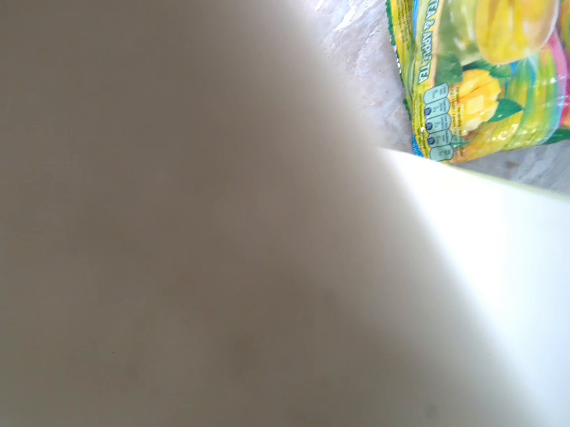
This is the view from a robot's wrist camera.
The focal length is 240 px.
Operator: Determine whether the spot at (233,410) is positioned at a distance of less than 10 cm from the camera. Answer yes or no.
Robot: yes
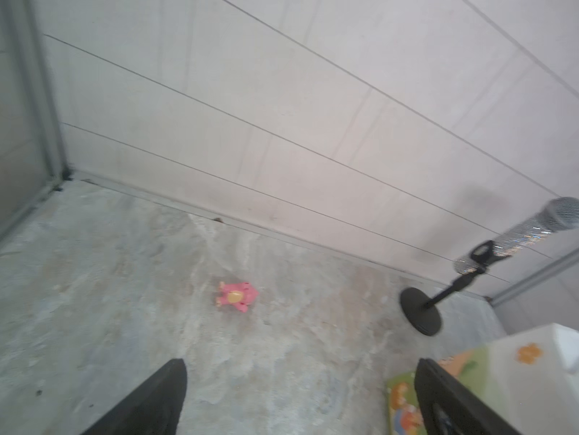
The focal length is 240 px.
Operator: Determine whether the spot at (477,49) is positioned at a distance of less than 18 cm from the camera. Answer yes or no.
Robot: no
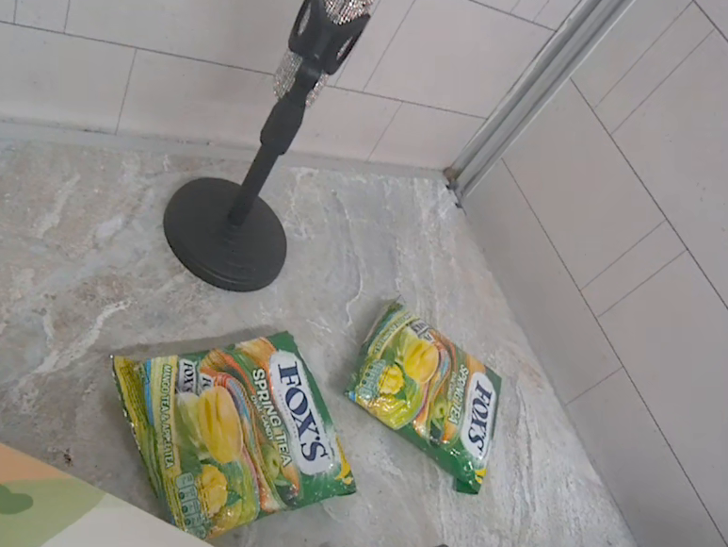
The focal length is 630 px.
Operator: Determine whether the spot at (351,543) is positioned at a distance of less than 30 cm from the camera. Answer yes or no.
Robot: no
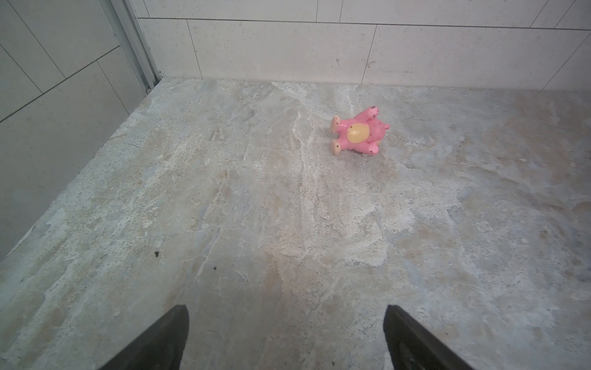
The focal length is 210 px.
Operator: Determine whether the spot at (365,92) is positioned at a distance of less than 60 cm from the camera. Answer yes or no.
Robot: yes
